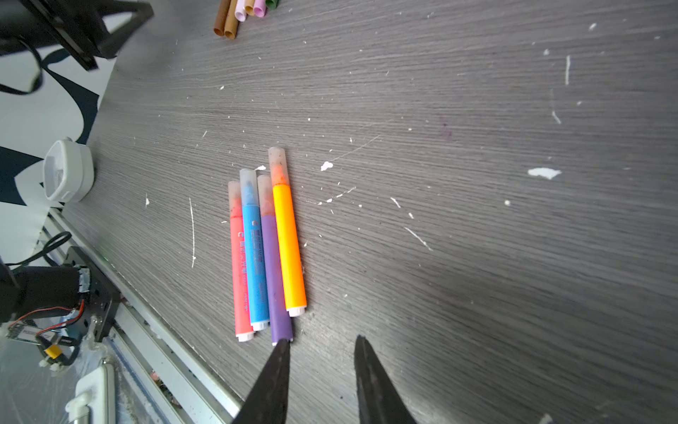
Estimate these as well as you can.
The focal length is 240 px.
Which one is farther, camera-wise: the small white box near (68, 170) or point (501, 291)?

The small white box near (68, 170)

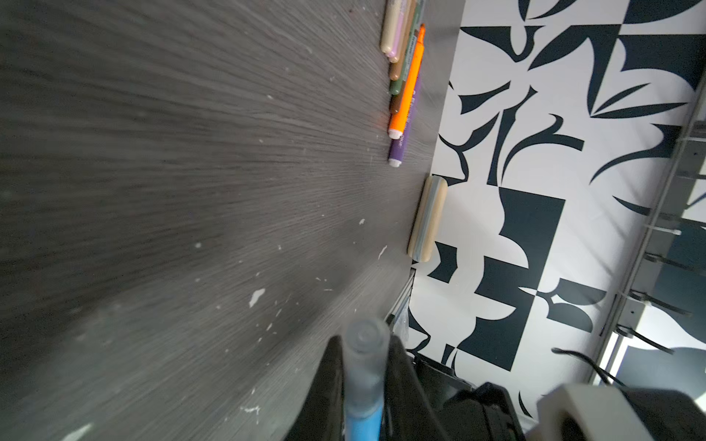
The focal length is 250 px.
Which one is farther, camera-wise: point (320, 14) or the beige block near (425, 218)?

The beige block near (425, 218)

